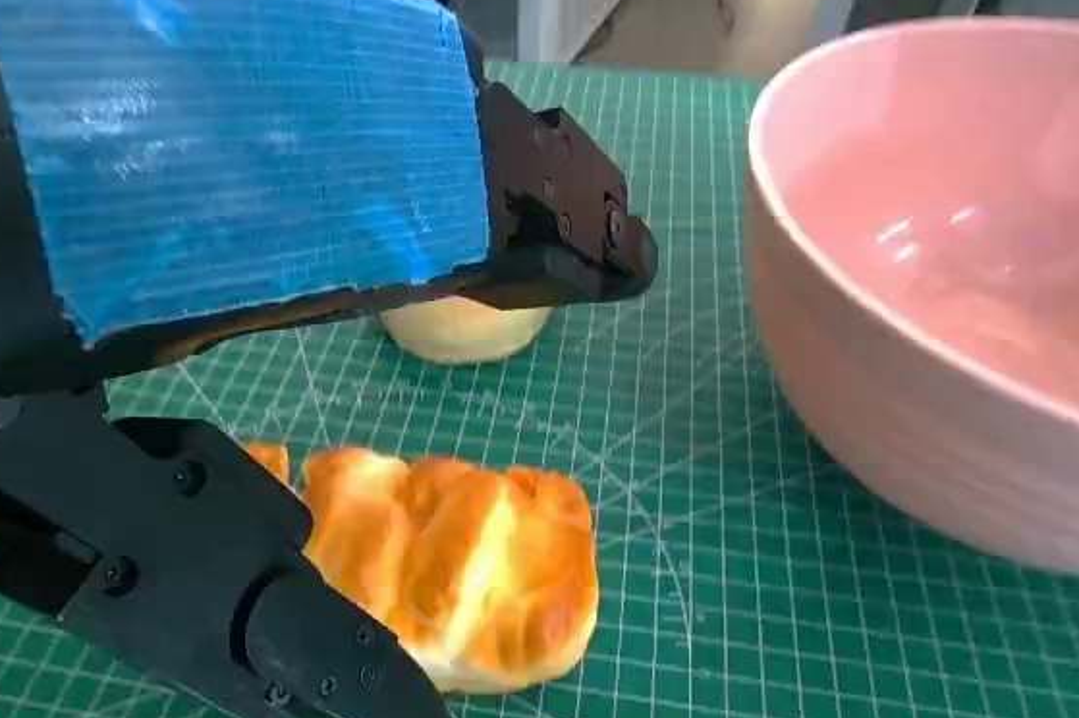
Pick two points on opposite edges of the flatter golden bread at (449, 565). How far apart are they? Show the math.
Real span ≈ 5.6 cm
Edge pixels: (449, 458), (449, 693)
Span in the image = 693 - 458 = 235 px
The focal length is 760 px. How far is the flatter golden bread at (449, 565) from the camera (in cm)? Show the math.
Depth = focal length · real span / span in the image = 760 · 5.6 / 235 = 18.1 cm
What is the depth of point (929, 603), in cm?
21.7
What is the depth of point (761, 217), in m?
0.190
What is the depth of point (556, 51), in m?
1.574
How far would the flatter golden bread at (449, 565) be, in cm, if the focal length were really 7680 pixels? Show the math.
Depth = focal length · real span / span in the image = 7680 · 5.6 / 235 = 183.0 cm
